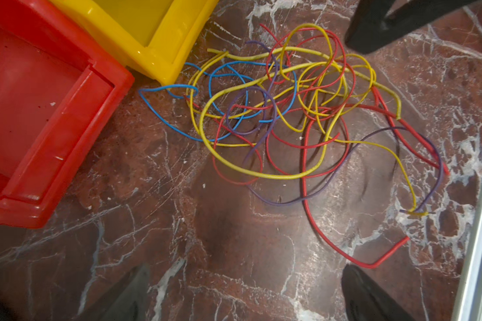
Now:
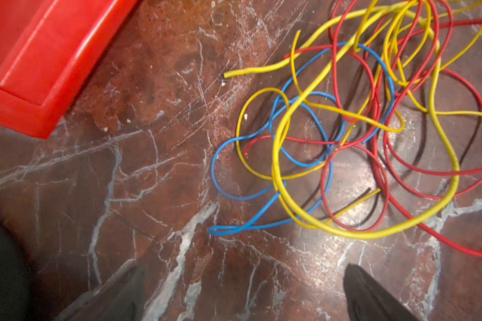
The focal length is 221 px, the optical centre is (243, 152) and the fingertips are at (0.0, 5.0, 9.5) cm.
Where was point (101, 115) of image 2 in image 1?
[85, 196]
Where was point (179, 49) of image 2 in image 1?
[148, 137]
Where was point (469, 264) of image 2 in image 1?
[373, 279]
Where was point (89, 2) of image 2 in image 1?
[78, 121]
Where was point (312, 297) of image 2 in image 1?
out of view
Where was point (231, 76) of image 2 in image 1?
[191, 155]
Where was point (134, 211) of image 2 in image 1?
[116, 274]
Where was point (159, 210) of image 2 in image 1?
[137, 270]
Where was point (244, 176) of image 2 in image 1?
[205, 233]
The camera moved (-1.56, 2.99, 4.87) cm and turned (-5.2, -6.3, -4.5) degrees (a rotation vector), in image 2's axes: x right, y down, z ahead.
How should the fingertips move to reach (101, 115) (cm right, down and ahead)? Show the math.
In image 1: (85, 196)
Lens distortion: small, but non-square pixels can throw off triangulation
Depth: about 14.5 cm
Right of the camera: about -9.4 cm
Down from the camera: about -2.2 cm
From the fingertips = (right, down, depth) - fingertips = (-9.4, -2.2, 14.5) - (0.0, 5.0, 9.5) = (-9.4, -7.2, 5.0) cm
If I closed now, would that point be between the fingertips? no
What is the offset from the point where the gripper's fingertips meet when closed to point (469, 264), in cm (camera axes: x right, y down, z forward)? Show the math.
In image 1: (373, 279)
Lens distortion: small
Without the rotation = (373, 279) rotated by (5.2, 6.3, 4.5) degrees = (390, 272)
Disparity in x = 390 - 469 = -79 px
Pixels from centre = 390 - 243 = 147 px
Depth = (focal length * move right - pixels from centre * move ahead) / disparity = (221 * (-1.56) - 147 * 4.87) / (-79) = (-344.76 - 715.89) / (-79) = -1060.65 / (-79) = 13.4 cm
Right of the camera: about 13.8 cm
Down from the camera: about 6.4 cm
From the fingertips = (right, down, depth) - fingertips = (13.8, 6.4, 13.4) - (0.0, 5.0, 9.5) = (13.8, 1.4, 3.9) cm
If I closed now, would that point be between the fingertips? no
